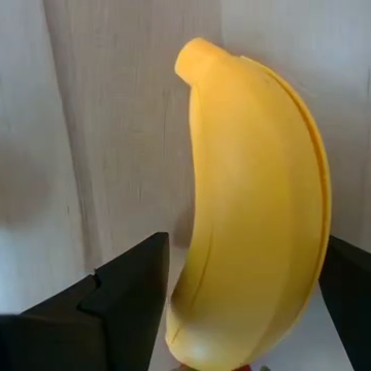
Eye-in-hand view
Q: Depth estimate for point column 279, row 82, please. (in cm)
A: approximately 8.3 centimeters
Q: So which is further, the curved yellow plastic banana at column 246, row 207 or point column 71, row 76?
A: point column 71, row 76
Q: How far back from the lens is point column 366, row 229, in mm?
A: approximately 98 millimeters
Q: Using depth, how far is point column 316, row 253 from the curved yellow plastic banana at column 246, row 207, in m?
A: approximately 0.021 meters
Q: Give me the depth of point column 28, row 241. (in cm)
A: approximately 11.9 centimeters
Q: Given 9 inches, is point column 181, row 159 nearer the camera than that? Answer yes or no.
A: yes
